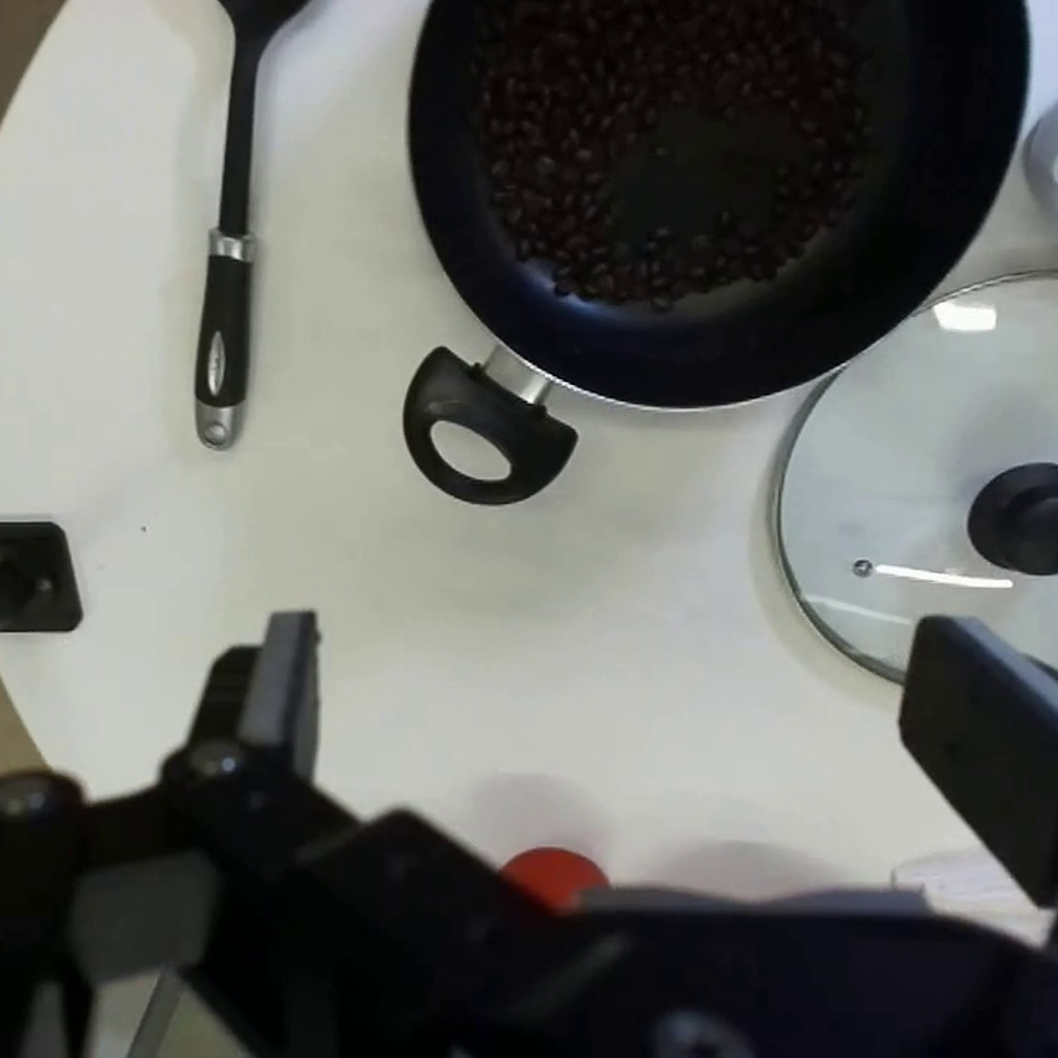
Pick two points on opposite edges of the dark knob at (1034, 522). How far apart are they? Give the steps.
Physical span ≈ 5.6 cm
Opposite edges: (1034, 465), (1034, 573)
Span in the image = 573 - 465 = 108 px
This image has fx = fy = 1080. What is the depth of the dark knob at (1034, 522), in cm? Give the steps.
Distance from the camera = focal length * physical span / span in the image = 1080 * 5.6 / 108 = 56.0 cm
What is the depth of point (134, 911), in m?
0.111
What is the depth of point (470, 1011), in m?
0.078
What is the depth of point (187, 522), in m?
0.687
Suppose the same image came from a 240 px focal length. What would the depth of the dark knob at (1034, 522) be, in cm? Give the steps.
Distance from the camera = focal length * physical span / span in the image = 240 * 5.6 / 108 = 12.4 cm
